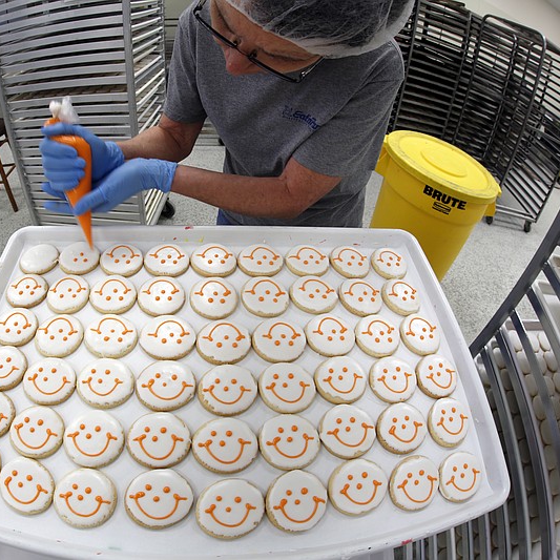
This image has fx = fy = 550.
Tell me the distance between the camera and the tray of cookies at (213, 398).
The depth at the tray of cookies at (213, 398) is 67.9 centimeters.
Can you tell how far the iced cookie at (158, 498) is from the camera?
The iced cookie at (158, 498) has a depth from the camera of 61.1 centimeters.
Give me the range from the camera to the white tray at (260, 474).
The range from the camera to the white tray at (260, 474) is 63.8 centimeters.
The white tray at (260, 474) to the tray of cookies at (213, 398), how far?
Between the white tray at (260, 474) and the tray of cookies at (213, 398), the distance is 10.3 centimeters.
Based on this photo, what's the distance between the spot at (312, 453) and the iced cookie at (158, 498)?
The 3D distance between the spot at (312, 453) and the iced cookie at (158, 498) comes to 18.5 centimeters.
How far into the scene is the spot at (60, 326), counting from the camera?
Measured from the camera, the spot at (60, 326) is 73.9 centimeters away.
